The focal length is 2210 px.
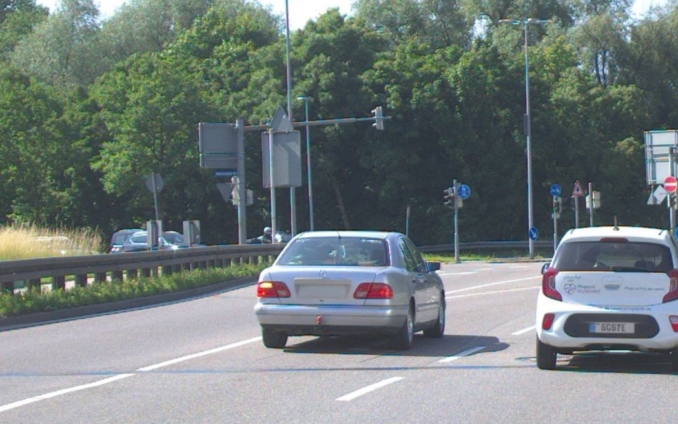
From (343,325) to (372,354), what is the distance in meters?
0.47

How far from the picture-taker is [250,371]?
22.1 metres

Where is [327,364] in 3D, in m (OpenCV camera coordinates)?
(-0.13, 1.59, 23.17)

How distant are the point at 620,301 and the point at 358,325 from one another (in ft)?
13.0

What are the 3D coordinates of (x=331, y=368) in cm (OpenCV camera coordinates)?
(-8, 158, 2238)

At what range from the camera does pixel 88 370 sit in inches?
870

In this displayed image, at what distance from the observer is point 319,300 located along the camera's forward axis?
24991 mm

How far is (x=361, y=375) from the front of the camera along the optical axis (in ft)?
70.4

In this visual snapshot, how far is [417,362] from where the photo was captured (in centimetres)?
2363

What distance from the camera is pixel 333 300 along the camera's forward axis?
25.0 metres

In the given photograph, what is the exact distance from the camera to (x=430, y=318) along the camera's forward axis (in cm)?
2626

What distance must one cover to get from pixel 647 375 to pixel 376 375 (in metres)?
2.77

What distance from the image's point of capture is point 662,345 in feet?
71.7

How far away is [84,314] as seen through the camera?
32.8m

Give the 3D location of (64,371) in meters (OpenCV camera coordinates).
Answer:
(-2.69, 1.55, 21.80)
